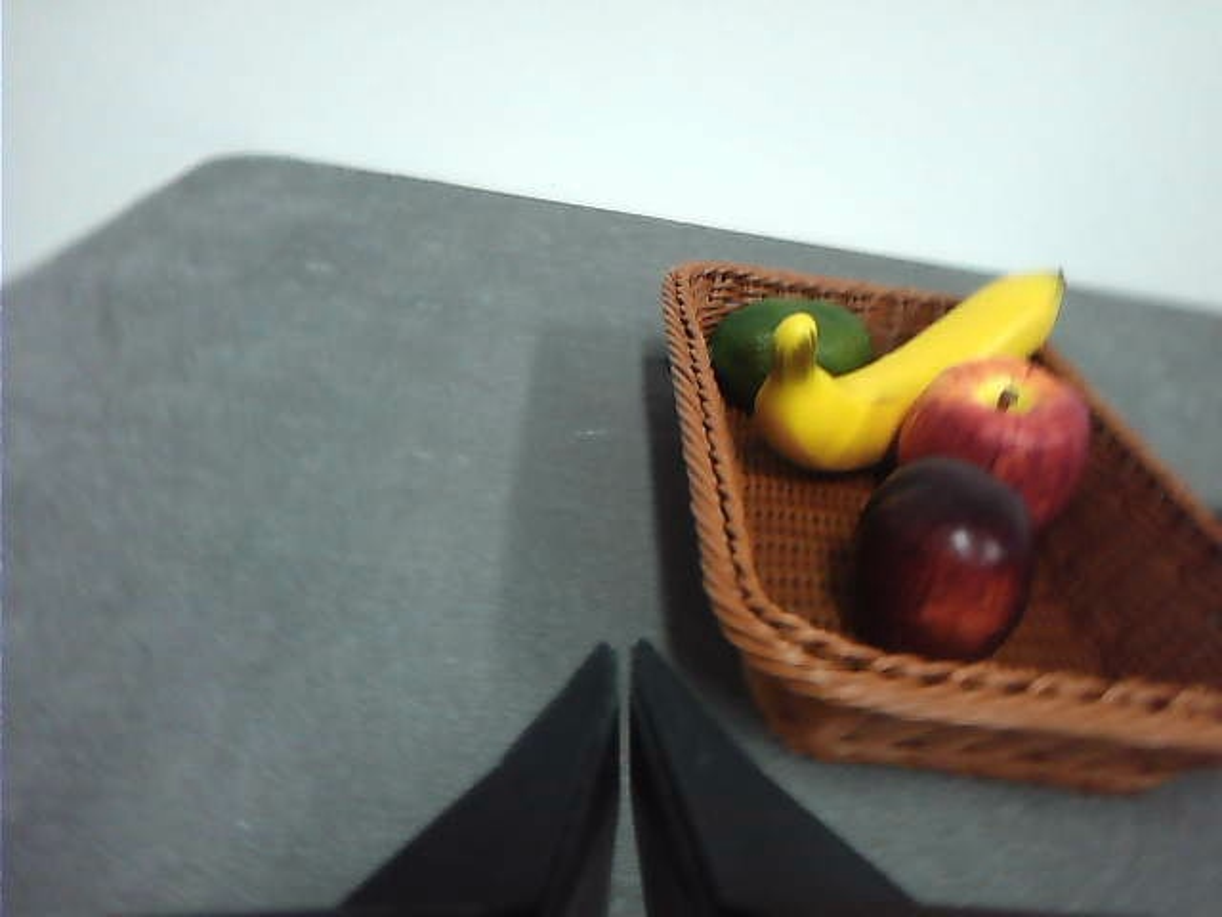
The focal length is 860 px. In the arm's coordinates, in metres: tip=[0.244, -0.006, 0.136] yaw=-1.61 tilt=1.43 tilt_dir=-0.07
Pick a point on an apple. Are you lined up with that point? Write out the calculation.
Apple: pixel (997, 432)
Spot straight below the gripper: below the picture
Gap right in the picture ≈ 0.147 m
Gap up in the picture ≈ 0.196 m
Picture right, in the arm's axes = (cos(yaw), sin(yaw)) = (cos(-1.61), sin(-1.61)) = (-0.039, -0.999)
Picture up, in the arm's axes = (-sin(yaw), cos(yaw)) = (0.999, -0.039)
Move = gap right × picture right + gap up × picture up = 0.147 × (-0.039, -0.999) + 0.196 × (0.999, -0.039) = (0.190, -0.154) m
Target = tip + move = (0.244, -0.006) + (0.190, -0.154) = (0.434, -0.160) m
Distance to move = √(0.190² + (-0.154)²) = 0.245 m
Lined up (within 0.02 m)? 0.245 ≥ 0.02, so no
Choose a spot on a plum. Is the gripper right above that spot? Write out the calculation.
Plum: pixel (946, 556)
Spot straight below the gripper: below the picture
Gap right in the picture ≈ 0.111 m
Gap up in the picture ≈ 0.129 m
Picture right, in the arm's axes = (cos(yaw), sin(yaw)) = (cos(-1.61), sin(-1.61)) = (-0.039, -0.999)
Picture up, in the arm's axes = (-sin(yaw), cos(yaw)) = (0.999, -0.039)
Move = gap right × picture right + gap up × picture up = 0.111 × (-0.039, -0.999) + 0.129 × (0.999, -0.039) = (0.125, -0.116) m
Target = tip + move = (0.244, -0.006) + (0.125, -0.116) = (0.369, -0.122) m
Distance to move = √(0.125² + (-0.116)²) = 0.171 m
Lined up (within 0.02 m)? 0.171 ≥ 0.02, so no
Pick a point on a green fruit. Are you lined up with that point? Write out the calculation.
Green fruit: pixel (745, 346)
Spot straight below the gripper: below the picture
Gap right in the picture ≈ 0.067 m
Gap up in the picture ≈ 0.289 m
Picture right, in the arm's axes = (cos(yaw), sin(yaw)) = (cos(-1.61), sin(-1.61)) = (-0.039, -0.999)
Picture up, in the arm's axes = (-sin(yaw), cos(yaw)) = (0.999, -0.039)
Move = gap right × picture right + gap up × picture up = 0.067 × (-0.039, -0.999) + 0.289 × (0.999, -0.039) = (0.286, -0.078) m
Target = tip + move = (0.244, -0.006) + (0.286, -0.078) = (0.530, -0.084) m
Distance to move = √(0.286² + (-0.078)²) = 0.296 m
Lined up (within 0.02 m)? 0.296 ≥ 0.02, so no
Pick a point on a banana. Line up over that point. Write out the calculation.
Banana: pixel (898, 373)
Spot straight below the gripper: below the picture
Gap right in the picture ≈ 0.131 m
Gap up in the picture ≈ 0.263 m
Picture right, in the arm's axes = (cos(yaw), sin(yaw)) = (cos(-1.61), sin(-1.61)) = (-0.039, -0.999)
Picture up, in the arm's axes = (-sin(yaw), cos(yaw)) = (0.999, -0.039)
Move = gap right × picture right + gap up × picture up = 0.131 × (-0.039, -0.999) + 0.263 × (0.999, -0.039) = (0.258, -0.141) m
Target = tip + move = (0.244, -0.006) + (0.258, -0.141) = (0.502, -0.147) m
Distance to move = √(0.258² + (-0.141)²) = 0.294 m
Lined up already (within 0.02 m)? 0.294 ≥ 0.02, so no
